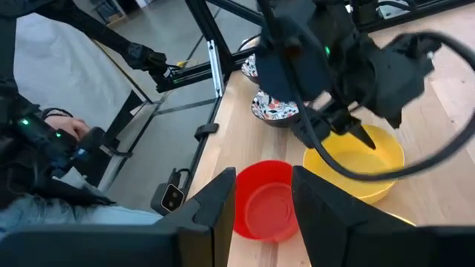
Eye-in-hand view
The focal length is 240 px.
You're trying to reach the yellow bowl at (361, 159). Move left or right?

Looks like right.

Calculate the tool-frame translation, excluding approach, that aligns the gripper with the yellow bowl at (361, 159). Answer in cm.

Move the gripper 16.7 cm right and 9.9 cm down.

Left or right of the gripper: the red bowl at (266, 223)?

The answer is right.

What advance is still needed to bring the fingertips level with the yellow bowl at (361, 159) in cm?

21.6 cm in the pointing direction.

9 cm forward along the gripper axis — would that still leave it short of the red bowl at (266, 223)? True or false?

true

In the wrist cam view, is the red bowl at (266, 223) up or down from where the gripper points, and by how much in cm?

I'd say 18.3 cm down.

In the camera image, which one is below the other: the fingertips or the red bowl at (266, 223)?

The red bowl at (266, 223) appears below the fingertips in the camera image.

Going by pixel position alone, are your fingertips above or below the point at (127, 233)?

The fingertips appear above the point at (127, 233) in the picture.

